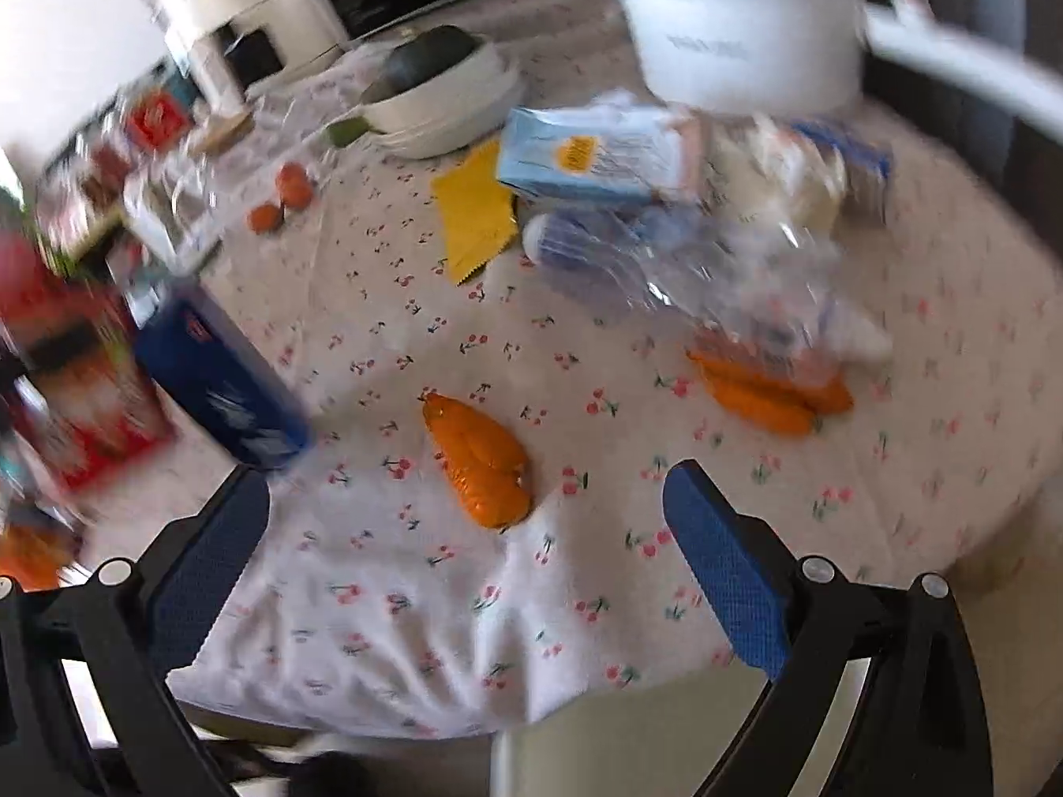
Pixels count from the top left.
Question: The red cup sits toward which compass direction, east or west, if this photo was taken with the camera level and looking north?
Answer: west

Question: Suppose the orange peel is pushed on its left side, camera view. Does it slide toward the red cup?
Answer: no

